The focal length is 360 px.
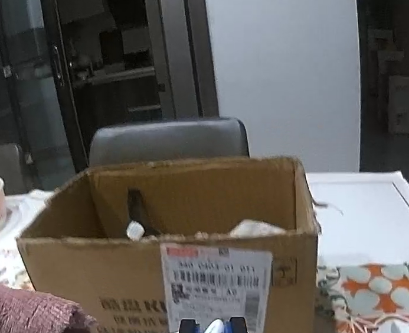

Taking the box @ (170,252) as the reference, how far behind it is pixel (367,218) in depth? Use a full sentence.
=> Measured from the camera, pixel (367,218) sits behind the box @ (170,252) by 10.6 inches.
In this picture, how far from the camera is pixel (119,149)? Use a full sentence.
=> The image puts pixel (119,149) at a depth of 31.0 inches.
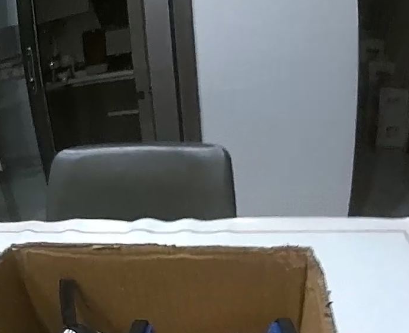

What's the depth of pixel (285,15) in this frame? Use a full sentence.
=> In camera coordinates, pixel (285,15) has a depth of 46.6 inches.
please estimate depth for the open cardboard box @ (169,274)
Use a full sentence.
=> The depth of the open cardboard box @ (169,274) is 9.3 inches.
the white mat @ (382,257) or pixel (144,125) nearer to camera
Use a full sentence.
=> Comparing the white mat @ (382,257) and pixel (144,125), the smaller distance from the camera belongs to the white mat @ (382,257).
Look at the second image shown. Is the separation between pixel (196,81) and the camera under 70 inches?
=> Yes
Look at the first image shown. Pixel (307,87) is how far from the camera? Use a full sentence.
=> Pixel (307,87) is at a depth of 54.8 inches.
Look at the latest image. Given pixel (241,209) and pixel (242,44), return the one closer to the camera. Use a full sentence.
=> In the comparison between pixel (241,209) and pixel (242,44), the closer to the camera is pixel (242,44).
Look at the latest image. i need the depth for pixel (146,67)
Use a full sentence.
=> Looking through the camera, pixel (146,67) is about 59.7 inches away.
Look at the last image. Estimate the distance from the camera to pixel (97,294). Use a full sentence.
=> The distance between the lens and pixel (97,294) is 9.9 inches.
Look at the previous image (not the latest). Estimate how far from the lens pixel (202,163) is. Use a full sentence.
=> The camera's distance to pixel (202,163) comes out to 14.3 inches.
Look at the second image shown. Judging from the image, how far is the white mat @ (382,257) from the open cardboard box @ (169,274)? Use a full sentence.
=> The 3D distance between the white mat @ (382,257) and the open cardboard box @ (169,274) comes to 13.6 inches.
